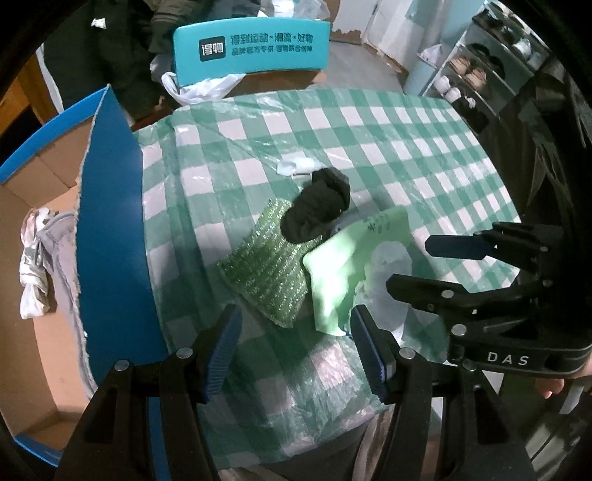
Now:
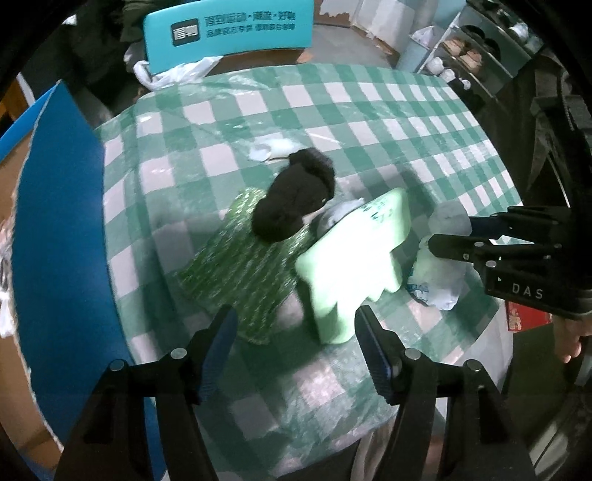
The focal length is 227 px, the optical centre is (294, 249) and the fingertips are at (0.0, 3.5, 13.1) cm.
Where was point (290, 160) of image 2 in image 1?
[313, 176]
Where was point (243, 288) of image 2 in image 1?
[274, 279]
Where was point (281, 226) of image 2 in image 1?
[305, 231]
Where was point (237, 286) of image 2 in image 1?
[269, 277]
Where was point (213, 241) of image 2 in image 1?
[250, 239]
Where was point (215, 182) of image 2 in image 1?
[248, 191]
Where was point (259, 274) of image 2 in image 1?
[287, 268]
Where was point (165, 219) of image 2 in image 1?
[206, 219]
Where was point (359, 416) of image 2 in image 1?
[366, 397]
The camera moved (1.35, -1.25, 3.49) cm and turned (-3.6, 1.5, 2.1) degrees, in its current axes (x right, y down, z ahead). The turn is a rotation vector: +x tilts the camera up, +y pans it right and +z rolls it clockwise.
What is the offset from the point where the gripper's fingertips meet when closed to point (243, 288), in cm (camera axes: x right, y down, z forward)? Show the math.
In image 1: (274, 279)
Lens distortion: small
Without the rotation = (274, 279) rotated by (3.6, -1.5, -2.1) degrees = (269, 265)
Shift in x = 269 − 243 = 26 px
Pixels from centre = 269 − 294 = -25 px
Depth = (focal length × move right − pixels from centre × move ahead) ÷ shift = (227 × 1.35 − (-25) × 3.49) ÷ 26 = (306.45 − (-87.25)) ÷ 26 = 393.7 ÷ 26 = 15.1 cm
Right of the camera ≈ -3.5 cm
Down from the camera ≈ 2.7 cm
Offset = (right, down, depth) − fingertips = (-3.5, 2.7, 15.1) − (0.0, 3.5, 13.1) = (-3.5, -0.8, 2.0) cm
Between the fingers? no
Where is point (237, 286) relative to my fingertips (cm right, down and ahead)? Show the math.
In image 1: (269, 277)
Lens distortion: small
Without the rotation = (269, 277) rotated by (3.6, -1.5, -2.1) degrees = (264, 264)
Shift in x = 264 − 237 = 27 px
Pixels from centre = 264 − 294 = -30 px
Depth = (focal length × move right − pixels from centre × move ahead) ÷ shift = (227 × 1.35 − (-30) × 3.49) ÷ 27 = (306.45 − (-104.7)) ÷ 27 = 411.15 ÷ 27 = 15.2 cm
Right of the camera ≈ -4.0 cm
Down from the camera ≈ 2.6 cm
Offset = (right, down, depth) − fingertips = (-4.0, 2.6, 15.2) − (0.0, 3.5, 13.1) = (-4.0, -0.9, 2.1) cm
Between the fingers? no
